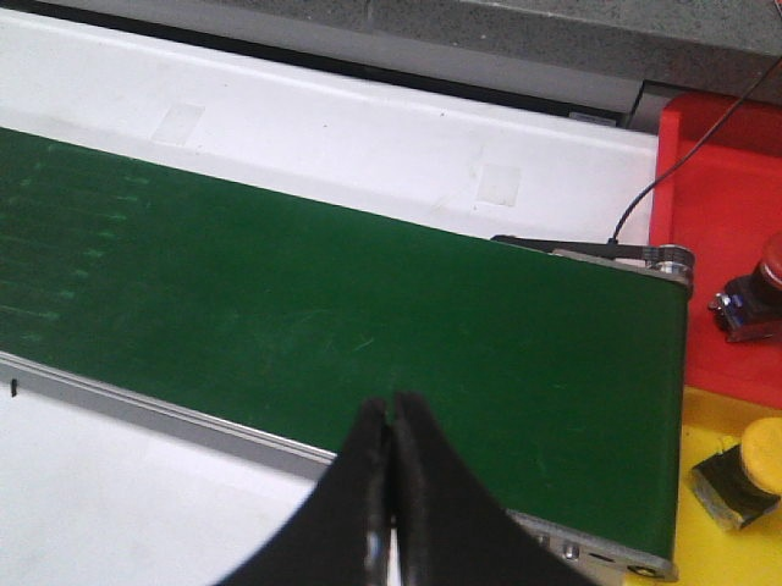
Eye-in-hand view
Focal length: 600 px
To set a cup down right next to the yellow button at column 761, row 440, which side of the image should it go on, right or left?
a) left b) right
=> b
Pushed sideways the long way to the frame's border, which border does the red plastic tray at column 717, row 206 hit, right or left?
a) right b) left
=> b
